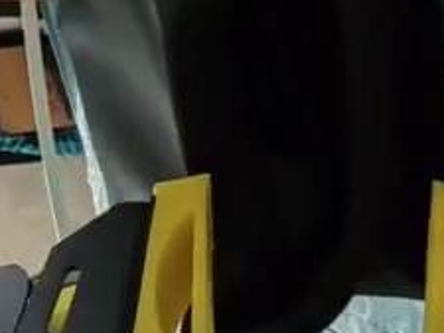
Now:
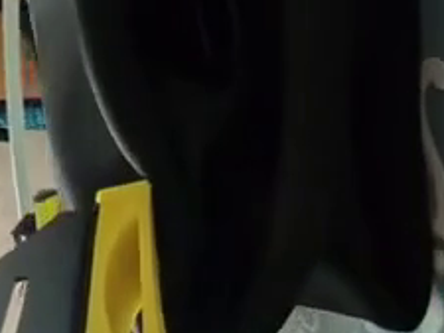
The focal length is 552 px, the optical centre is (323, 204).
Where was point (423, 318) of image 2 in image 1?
out of view
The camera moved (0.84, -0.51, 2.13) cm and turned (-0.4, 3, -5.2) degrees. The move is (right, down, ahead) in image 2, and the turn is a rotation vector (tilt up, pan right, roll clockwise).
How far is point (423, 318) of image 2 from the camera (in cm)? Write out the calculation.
Same point in image 1: out of view, so can't triangulate
Depth ≈ 24.7 cm
